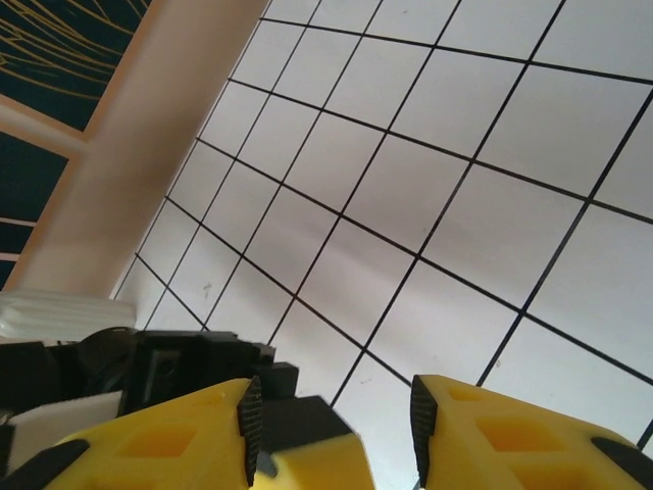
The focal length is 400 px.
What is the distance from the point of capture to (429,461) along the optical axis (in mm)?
79

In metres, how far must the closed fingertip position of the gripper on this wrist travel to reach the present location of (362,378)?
0.293

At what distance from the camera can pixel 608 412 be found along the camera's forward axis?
0.889 ft

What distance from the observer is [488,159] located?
14.10 inches

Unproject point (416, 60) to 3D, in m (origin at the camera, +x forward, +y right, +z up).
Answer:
(0.424, 0.096, 0.200)

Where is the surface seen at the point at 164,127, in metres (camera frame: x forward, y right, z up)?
(0.629, -0.253, 0.192)

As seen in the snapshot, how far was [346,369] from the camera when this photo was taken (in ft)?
1.257

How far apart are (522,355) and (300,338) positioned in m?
0.211

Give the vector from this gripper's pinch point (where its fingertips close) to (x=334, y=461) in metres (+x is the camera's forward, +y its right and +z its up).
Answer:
(0.020, 0.000, -0.025)

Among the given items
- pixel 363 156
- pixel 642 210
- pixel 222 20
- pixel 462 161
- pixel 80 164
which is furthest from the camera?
pixel 222 20

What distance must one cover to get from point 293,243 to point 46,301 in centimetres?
32.1

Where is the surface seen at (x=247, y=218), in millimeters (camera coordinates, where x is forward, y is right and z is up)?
(504, -98, 38)

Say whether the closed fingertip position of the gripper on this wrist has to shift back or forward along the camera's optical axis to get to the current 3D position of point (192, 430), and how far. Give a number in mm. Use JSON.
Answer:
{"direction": "back", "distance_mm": 25}

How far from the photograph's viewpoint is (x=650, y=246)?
281mm

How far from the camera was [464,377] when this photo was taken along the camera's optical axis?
32.5 cm

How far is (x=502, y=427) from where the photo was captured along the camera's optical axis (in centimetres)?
6.9

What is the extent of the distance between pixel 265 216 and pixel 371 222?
145 millimetres

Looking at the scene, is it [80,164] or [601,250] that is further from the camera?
[80,164]

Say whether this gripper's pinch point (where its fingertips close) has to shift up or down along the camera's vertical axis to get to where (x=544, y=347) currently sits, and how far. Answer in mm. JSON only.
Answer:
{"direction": "down", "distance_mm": 39}

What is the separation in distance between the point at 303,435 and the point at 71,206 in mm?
623

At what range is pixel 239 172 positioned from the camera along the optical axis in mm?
534

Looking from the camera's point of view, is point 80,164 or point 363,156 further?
point 80,164

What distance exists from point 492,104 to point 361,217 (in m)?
0.161

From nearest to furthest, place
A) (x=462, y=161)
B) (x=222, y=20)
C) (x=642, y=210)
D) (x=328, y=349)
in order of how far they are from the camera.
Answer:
1. (x=642, y=210)
2. (x=462, y=161)
3. (x=328, y=349)
4. (x=222, y=20)

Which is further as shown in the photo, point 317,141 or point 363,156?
point 317,141

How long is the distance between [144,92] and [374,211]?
41.6cm

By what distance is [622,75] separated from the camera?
31.6cm
